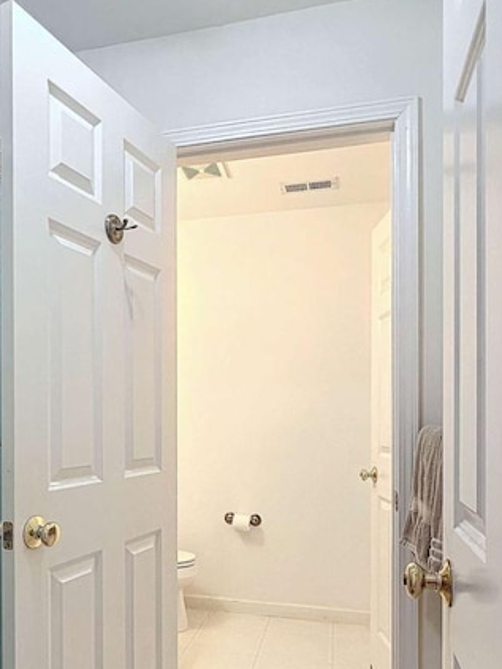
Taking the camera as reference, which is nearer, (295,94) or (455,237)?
(455,237)

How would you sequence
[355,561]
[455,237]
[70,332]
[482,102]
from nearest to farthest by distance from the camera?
[482,102]
[455,237]
[70,332]
[355,561]

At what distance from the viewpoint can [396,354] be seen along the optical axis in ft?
6.16

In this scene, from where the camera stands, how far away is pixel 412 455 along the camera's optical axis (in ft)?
5.92

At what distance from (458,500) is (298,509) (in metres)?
2.65

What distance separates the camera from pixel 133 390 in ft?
5.35

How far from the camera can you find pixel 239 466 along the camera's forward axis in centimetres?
354

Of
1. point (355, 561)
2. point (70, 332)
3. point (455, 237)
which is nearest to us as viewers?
point (455, 237)

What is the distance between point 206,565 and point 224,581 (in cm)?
15

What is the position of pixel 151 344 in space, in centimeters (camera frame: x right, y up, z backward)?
(-31, -4, -175)

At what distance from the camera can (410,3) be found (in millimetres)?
2007

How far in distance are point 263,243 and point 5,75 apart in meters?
2.49

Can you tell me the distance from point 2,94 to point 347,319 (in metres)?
2.55

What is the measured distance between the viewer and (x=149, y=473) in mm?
1673

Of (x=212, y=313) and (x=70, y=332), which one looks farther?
(x=212, y=313)

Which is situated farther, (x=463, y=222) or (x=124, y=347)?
(x=124, y=347)

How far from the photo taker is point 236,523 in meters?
3.44

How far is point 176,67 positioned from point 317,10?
1.58 ft

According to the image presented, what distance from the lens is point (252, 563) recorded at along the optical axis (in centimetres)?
339

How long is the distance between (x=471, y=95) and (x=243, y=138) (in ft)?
4.01

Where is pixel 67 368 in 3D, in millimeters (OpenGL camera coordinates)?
(-446, -89, -1348)

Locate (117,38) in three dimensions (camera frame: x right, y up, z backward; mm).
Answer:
(-476, 990, -2140)

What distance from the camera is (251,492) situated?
349cm
